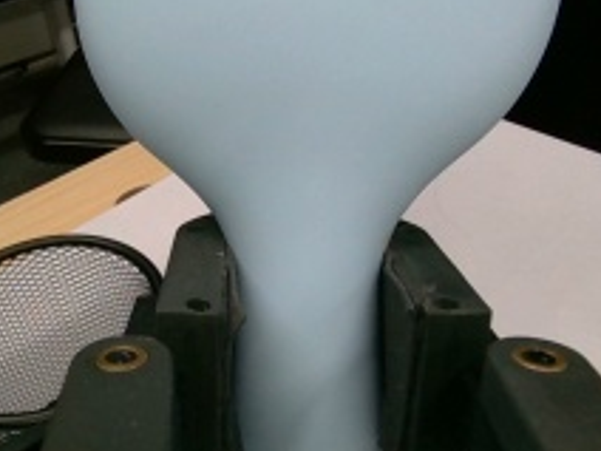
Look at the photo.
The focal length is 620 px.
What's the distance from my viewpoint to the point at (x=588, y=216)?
41.9 cm
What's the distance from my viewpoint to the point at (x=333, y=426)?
8.1 cm
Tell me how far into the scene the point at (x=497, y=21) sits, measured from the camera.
7.9 cm
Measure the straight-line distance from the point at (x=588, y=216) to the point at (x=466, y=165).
9.1 cm
